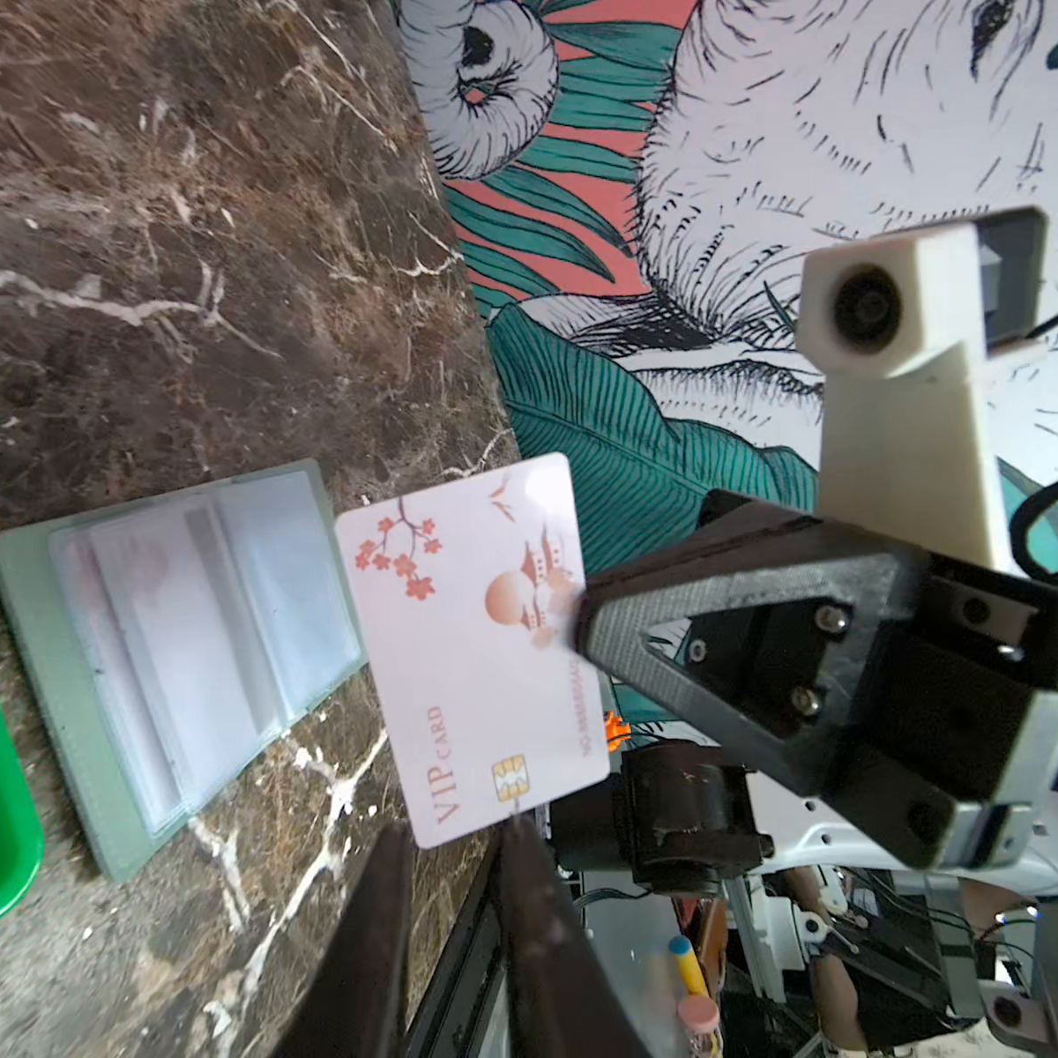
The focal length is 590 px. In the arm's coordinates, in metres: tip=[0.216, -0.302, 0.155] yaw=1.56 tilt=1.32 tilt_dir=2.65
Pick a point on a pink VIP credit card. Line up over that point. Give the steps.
Pink VIP credit card: at (460, 556)
Where the gripper would land: (51, 877)
Error right in the picture ≈ 0.012 m
Error up in the picture ≈ 0.056 m
Picture right, in the arm's axes = (cos(yaw), sin(yaw)) = (cos(1.56), sin(1.56)) = (0.011, 1.000)
Picture up, in the arm's axes = (-sin(yaw), cos(yaw)) = (-1.000, 0.011)
Move = error right · picture right + error up · picture up = 0.012 · (0.011, 1.000) + 0.056 · (-1.000, 0.011) = (-0.056, 0.013) m
Goal = tip + move = (0.216, -0.302) + (-0.056, 0.013) = (0.160, -0.289) m
Distance to move = √((-0.056)² + 0.013²) = 0.057 m
Lined up before moving (within 0.02 m)? 0.057 ≥ 0.02, so no
